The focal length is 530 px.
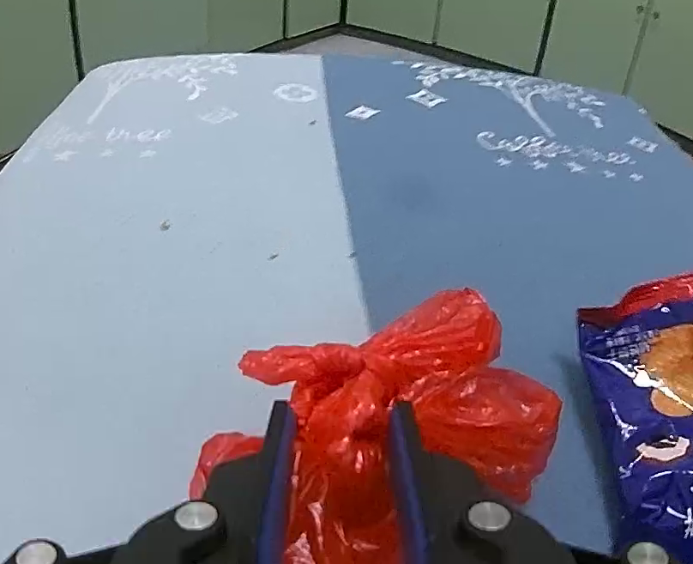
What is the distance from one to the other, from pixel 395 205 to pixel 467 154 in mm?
86

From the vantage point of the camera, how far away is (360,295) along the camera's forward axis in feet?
0.748

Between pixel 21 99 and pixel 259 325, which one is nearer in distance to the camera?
pixel 259 325

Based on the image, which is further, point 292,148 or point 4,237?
point 292,148

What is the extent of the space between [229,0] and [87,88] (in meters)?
1.472

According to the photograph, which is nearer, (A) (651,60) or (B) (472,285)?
(B) (472,285)

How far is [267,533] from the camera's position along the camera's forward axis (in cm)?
7.5

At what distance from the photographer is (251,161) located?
1.000 ft

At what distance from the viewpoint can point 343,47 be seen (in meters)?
2.122

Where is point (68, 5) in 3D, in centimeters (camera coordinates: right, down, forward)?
(-74.3, -74.5, 113.0)

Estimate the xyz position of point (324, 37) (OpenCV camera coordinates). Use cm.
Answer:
(-9.7, -110.9, 221.4)

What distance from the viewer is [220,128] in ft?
1.100

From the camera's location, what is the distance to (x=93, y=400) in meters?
0.177

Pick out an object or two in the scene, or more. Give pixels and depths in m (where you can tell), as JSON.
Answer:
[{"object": "tablecloth", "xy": [134, 278], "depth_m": 0.225}, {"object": "knotted red plastic bag", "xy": [391, 407]}]

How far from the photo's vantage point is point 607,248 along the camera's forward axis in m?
0.272

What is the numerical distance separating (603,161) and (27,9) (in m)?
1.354

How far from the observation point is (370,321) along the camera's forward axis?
0.713 feet

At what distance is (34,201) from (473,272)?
0.245 meters
